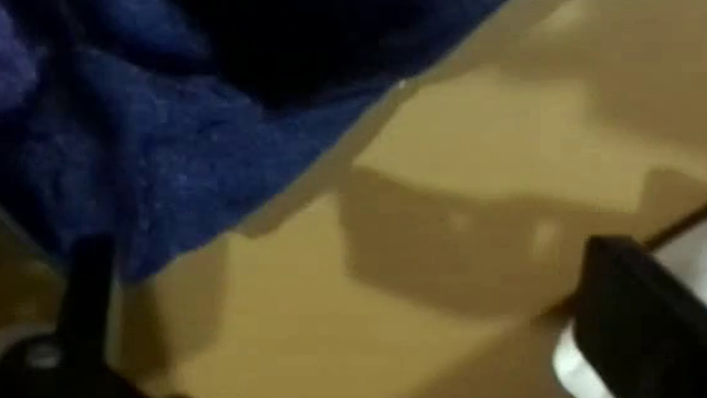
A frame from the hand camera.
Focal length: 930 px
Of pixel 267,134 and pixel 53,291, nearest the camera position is pixel 267,134.
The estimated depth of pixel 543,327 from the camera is 0.297 m.
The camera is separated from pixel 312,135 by 0.222 m.
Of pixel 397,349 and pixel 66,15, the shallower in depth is pixel 66,15.
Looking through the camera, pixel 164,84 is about 0.209 m away.
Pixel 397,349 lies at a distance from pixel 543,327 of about 0.044 m.
